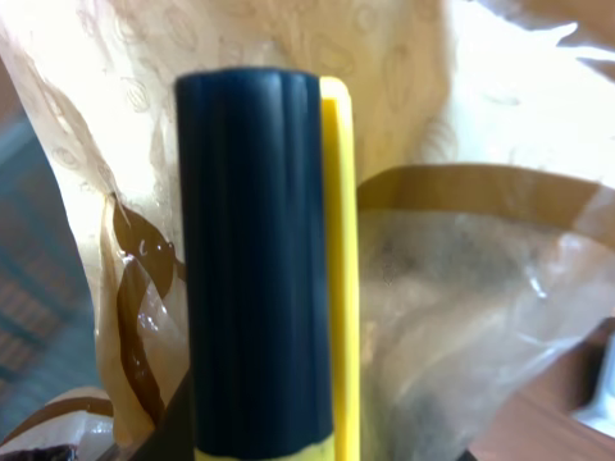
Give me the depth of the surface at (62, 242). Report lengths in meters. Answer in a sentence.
It's roughly 0.373 m from the lens.

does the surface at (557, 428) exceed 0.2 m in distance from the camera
yes

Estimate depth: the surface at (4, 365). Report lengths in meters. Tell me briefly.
Maybe 0.378 m.

